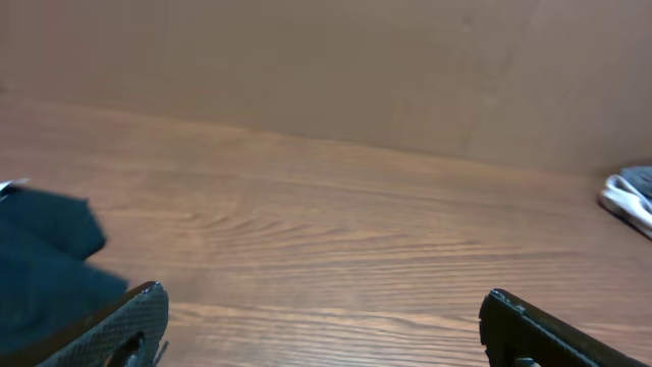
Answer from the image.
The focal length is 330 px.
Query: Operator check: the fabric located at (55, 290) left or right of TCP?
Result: left
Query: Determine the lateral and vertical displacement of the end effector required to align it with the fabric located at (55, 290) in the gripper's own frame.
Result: 19.1 centimetres left, 9.6 centimetres down
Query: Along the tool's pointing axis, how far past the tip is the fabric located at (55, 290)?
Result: about 10.3 centimetres
